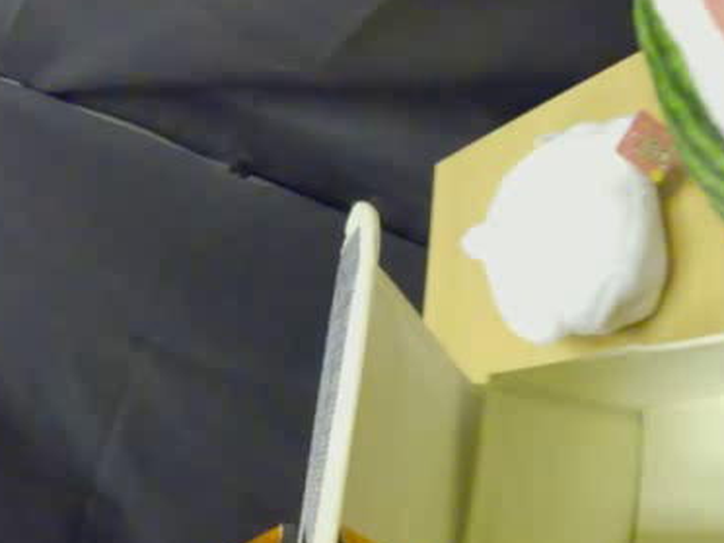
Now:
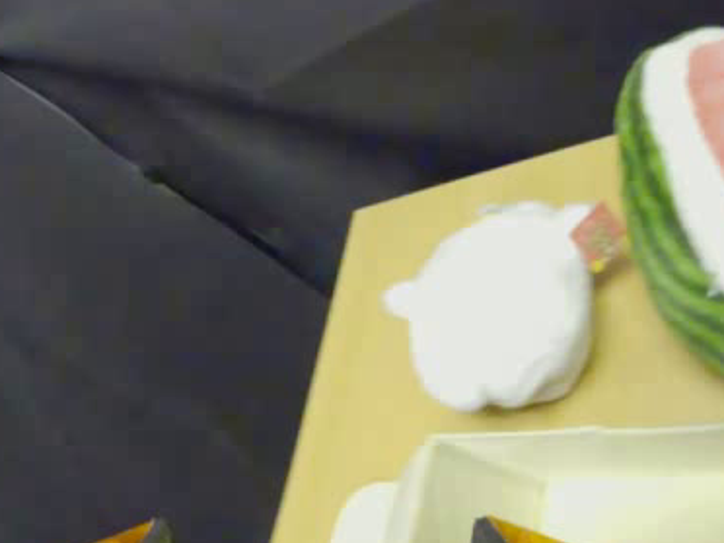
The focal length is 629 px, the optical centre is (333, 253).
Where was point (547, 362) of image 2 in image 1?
[616, 283]
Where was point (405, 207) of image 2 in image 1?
[478, 151]
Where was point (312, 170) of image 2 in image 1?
[386, 134]
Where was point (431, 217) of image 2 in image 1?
[498, 156]
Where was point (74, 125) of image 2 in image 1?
[157, 138]
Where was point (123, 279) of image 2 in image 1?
[237, 272]
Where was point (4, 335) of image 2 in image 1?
[134, 343]
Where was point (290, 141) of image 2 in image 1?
[361, 112]
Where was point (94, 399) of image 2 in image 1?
[232, 389]
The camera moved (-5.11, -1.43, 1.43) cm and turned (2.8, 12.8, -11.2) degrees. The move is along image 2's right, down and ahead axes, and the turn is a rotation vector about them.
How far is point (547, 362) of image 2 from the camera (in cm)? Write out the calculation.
Same point in image 1: (616, 283)
Lens distortion: too large to triangulate
Depth: about 38.7 cm
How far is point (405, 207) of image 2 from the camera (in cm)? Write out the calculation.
Same point in image 1: (478, 151)
Lens distortion: too large to triangulate
Depth: about 71.9 cm
